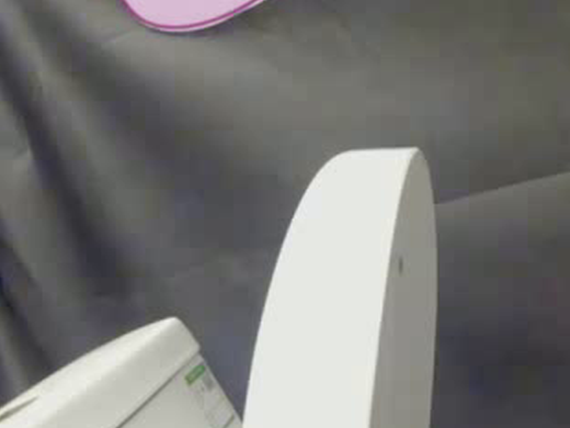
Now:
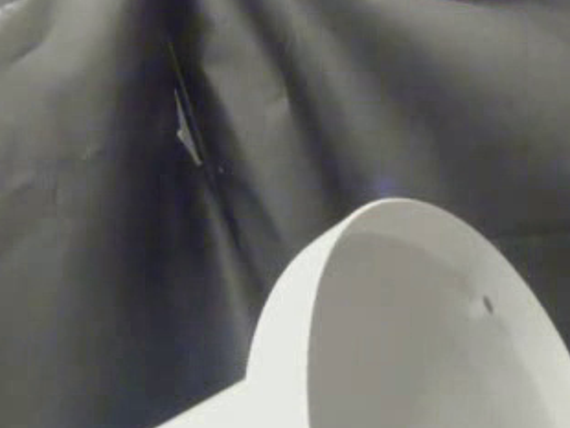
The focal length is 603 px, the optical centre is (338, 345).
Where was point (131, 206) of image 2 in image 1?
out of view
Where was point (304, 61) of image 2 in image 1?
[45, 111]
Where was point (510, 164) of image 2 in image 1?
[232, 186]
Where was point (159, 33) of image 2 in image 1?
out of view
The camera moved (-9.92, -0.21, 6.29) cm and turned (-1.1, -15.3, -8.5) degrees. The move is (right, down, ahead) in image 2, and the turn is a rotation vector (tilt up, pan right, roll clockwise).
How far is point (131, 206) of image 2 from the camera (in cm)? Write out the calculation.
In image 1: out of view, so can't triangulate
Depth by eye ≈ 55.6 cm
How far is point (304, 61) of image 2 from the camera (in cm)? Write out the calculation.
In image 1: (45, 111)
Lens distortion: too large to triangulate
Depth by eye ≈ 68.8 cm
